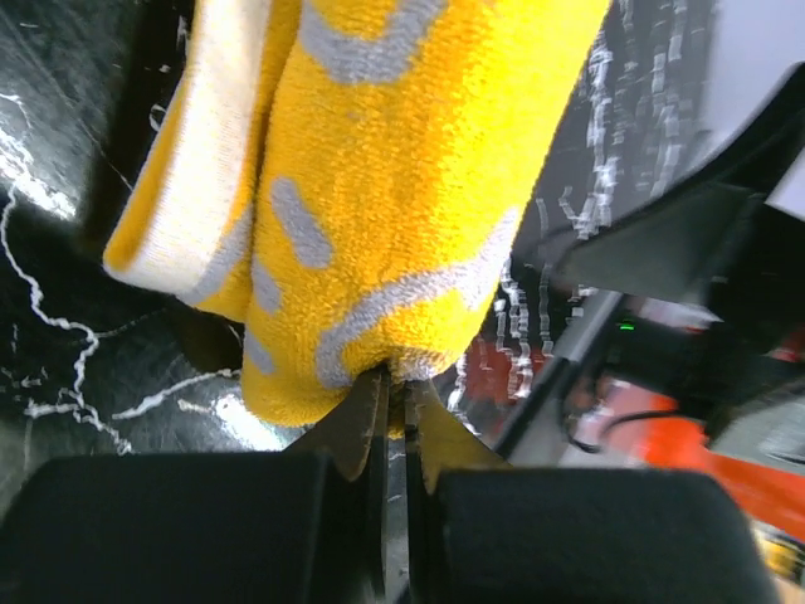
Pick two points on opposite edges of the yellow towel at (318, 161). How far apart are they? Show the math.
Actual span ≈ 8.1 cm
Edges: (171, 103), (512, 239)
Span in pixels = sqrt((512 - 171)^2 + (239 - 103)^2) = 367 px
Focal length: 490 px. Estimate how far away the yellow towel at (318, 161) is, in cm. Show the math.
Depth = focal length * actual span / span in pixels = 490 * 8.1 / 367 = 10.8 cm
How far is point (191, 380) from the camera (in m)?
0.139
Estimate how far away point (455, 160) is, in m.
0.097
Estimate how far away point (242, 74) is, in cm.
10.8
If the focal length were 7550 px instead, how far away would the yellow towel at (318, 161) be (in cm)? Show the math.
Depth = focal length * actual span / span in pixels = 7550 * 8.1 / 367 = 166.6 cm
